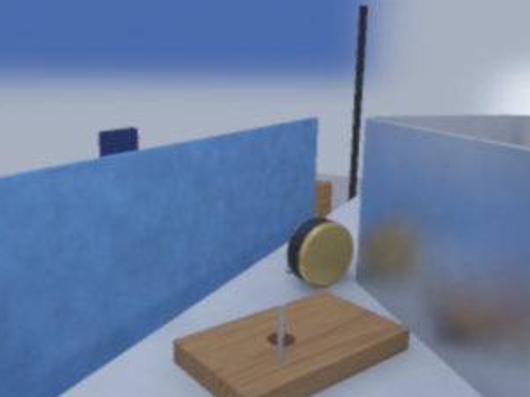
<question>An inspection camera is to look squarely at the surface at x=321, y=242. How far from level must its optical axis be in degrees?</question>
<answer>1</answer>
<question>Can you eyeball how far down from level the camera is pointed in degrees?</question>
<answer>13</answer>
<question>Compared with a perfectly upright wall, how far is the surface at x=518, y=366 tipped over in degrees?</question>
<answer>0</answer>
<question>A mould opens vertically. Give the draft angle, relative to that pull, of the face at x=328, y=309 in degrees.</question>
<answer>90</answer>
